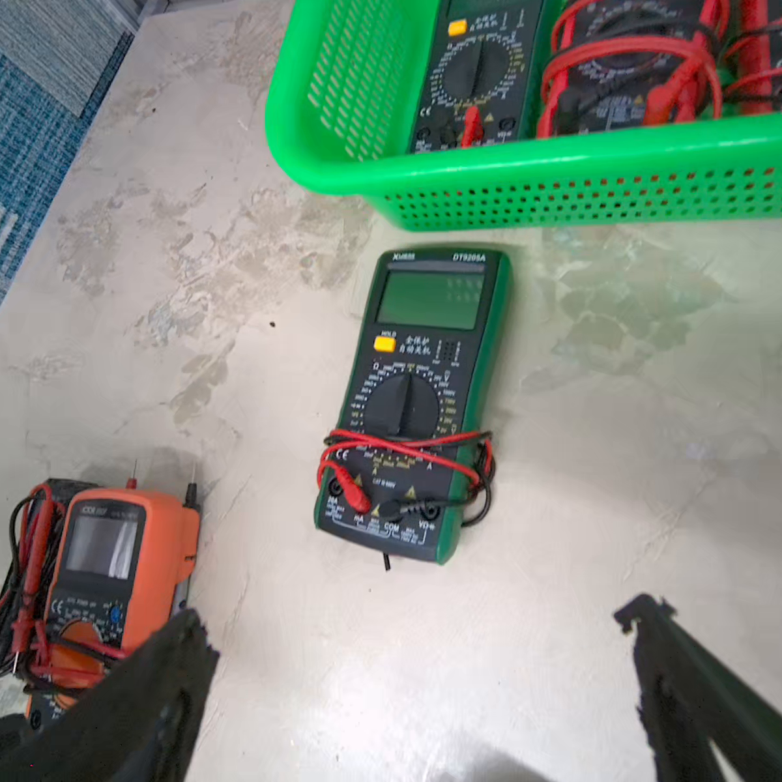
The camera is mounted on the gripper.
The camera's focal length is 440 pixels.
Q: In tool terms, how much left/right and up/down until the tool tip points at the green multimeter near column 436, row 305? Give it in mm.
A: Centering the claw on the green multimeter near column 436, row 305 means moving it 9 mm right and 13 mm up.
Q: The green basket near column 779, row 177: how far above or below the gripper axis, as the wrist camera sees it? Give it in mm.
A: To line the gripper up with the green basket near column 779, row 177 in its own frame, it must move 79 mm up.
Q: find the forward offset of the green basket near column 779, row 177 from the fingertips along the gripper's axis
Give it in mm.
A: Projected onto the approach axis, the distance from the fingertips to the green basket near column 779, row 177 comes to 151 mm.
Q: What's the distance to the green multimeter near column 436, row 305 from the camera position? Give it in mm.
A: The green multimeter near column 436, row 305 sits 262 mm from the camera.
